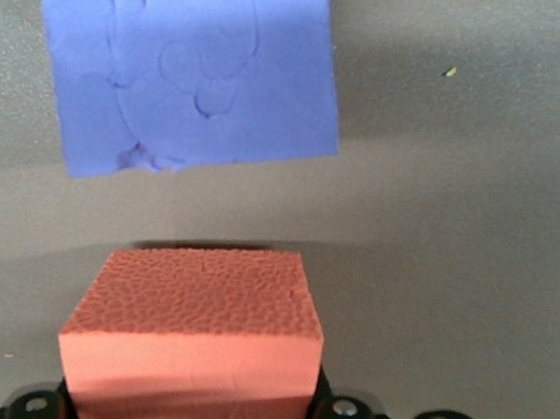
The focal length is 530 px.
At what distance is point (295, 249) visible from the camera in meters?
0.181

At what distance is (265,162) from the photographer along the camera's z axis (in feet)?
0.568

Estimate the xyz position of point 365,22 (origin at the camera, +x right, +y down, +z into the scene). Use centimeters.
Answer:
(2.7, -5.9, 16.5)

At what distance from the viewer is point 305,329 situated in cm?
12.3

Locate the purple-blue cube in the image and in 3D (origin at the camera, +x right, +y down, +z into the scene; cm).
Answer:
[187, 26], at (-1.9, -3.8, 10.5)

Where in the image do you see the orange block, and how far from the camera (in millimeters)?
(190, 325), 121 millimeters

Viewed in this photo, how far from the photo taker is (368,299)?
189 mm

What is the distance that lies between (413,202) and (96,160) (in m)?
0.111

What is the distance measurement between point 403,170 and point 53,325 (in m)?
0.132

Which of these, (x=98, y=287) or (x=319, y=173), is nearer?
(x=98, y=287)

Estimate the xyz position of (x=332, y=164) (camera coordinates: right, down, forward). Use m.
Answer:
(0.017, -0.015, 0.175)

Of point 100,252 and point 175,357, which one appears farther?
point 100,252

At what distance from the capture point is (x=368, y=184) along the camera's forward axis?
0.178 meters

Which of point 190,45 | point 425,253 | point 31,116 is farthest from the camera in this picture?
point 425,253

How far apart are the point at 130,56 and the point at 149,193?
0.073 metres

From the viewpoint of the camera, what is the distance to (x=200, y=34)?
0.105m

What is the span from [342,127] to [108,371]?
0.337ft

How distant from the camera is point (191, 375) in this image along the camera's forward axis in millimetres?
120

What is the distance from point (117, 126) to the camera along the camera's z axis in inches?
4.22
